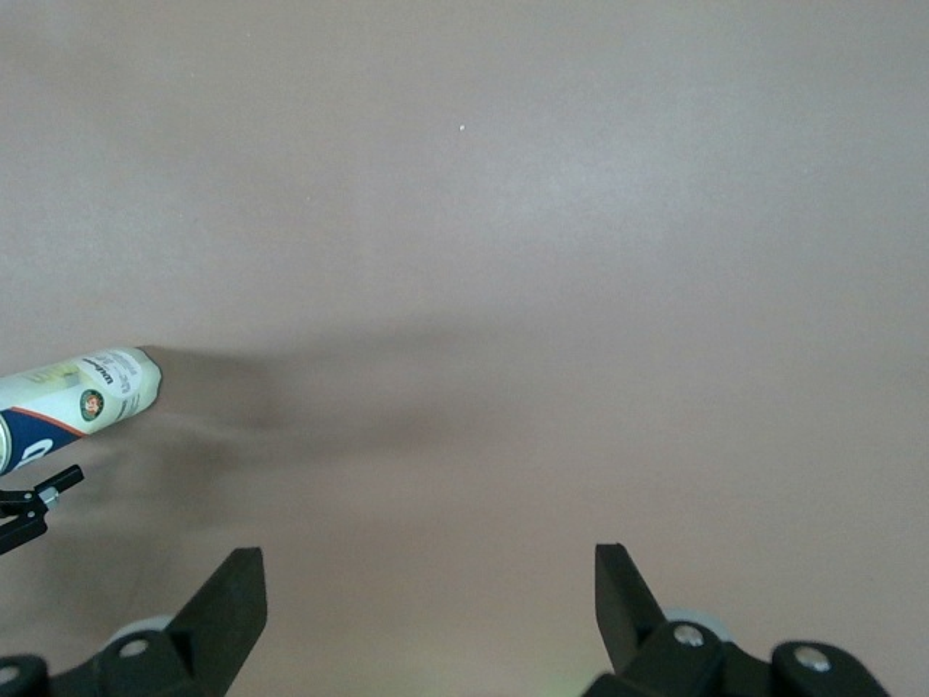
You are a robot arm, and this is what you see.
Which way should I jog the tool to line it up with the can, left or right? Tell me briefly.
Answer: The lateral correction needed for the can is to the left.
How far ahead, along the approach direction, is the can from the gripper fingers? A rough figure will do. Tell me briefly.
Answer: The remaining forward travel before the fingers are even with the can is 0.29m.
